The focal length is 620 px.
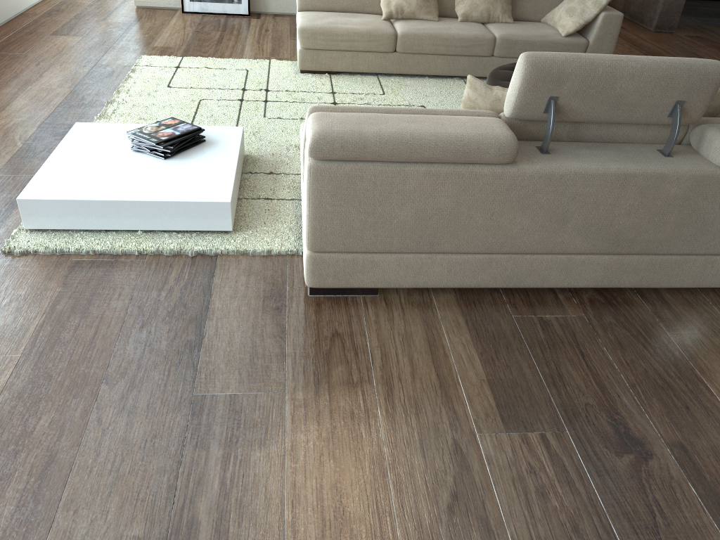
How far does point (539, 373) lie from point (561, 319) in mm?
359

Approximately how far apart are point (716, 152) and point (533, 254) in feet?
2.55

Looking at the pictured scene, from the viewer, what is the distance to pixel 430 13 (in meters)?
5.10

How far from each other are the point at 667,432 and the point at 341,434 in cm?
106

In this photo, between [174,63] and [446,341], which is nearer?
[446,341]

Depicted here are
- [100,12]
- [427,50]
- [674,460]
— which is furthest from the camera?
[100,12]

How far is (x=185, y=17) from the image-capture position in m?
6.35

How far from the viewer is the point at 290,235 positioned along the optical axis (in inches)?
113

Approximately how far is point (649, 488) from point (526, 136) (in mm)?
1360

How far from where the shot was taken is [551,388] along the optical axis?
7.11 feet

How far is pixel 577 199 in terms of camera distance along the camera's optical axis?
2360mm

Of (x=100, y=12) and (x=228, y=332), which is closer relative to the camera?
(x=228, y=332)

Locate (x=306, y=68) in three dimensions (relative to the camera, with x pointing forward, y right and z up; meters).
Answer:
(4.92, -0.42, 1.59)

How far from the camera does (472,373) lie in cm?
221

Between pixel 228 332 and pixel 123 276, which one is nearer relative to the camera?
pixel 228 332

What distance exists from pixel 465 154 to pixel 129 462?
58.2 inches

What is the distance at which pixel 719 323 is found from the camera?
2.55 metres

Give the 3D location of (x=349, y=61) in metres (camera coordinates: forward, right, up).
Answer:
(4.92, -0.09, 1.64)

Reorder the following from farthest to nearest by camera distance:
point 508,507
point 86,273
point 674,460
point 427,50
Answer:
point 427,50, point 86,273, point 674,460, point 508,507

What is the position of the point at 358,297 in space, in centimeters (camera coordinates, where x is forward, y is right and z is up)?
(253, -1, -11)

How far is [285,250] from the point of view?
9.08 feet

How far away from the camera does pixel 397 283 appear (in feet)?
8.22

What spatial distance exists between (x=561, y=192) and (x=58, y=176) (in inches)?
86.4
